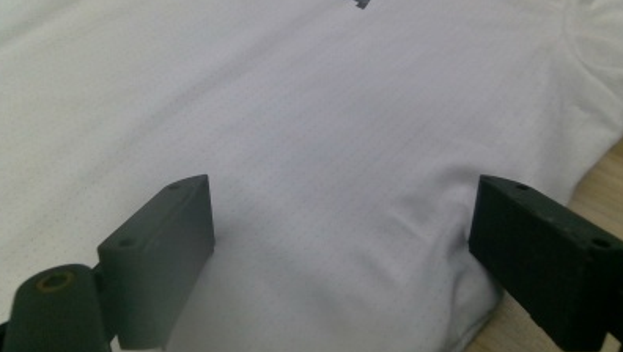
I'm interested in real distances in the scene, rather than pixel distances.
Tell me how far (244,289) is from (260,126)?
6.2cm

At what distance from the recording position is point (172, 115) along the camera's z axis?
5.05 inches

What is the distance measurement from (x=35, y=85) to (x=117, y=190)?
66mm

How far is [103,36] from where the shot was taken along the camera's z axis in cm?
14.9

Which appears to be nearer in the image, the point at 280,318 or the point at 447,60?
the point at 280,318

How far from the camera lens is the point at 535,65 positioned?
0.14 m

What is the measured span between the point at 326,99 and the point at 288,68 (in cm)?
2.2

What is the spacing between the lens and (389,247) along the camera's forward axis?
0.10 m

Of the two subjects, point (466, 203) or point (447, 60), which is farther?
point (447, 60)

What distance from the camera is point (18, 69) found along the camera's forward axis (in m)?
0.14

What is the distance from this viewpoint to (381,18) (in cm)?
15.5

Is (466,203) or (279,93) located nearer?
(466,203)

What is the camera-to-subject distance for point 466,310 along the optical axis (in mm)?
96

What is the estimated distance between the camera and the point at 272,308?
0.10 m

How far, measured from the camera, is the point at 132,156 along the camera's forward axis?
0.12 metres

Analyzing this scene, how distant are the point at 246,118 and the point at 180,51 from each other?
47 mm

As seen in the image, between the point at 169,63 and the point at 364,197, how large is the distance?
3.82 inches

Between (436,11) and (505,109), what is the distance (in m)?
0.06

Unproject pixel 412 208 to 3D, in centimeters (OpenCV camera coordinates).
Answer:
(3.3, 1.0, 11.2)

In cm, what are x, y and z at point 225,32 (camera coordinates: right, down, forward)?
(-3.8, -6.3, 15.0)

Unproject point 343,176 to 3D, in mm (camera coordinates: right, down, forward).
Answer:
(11, 0, 117)
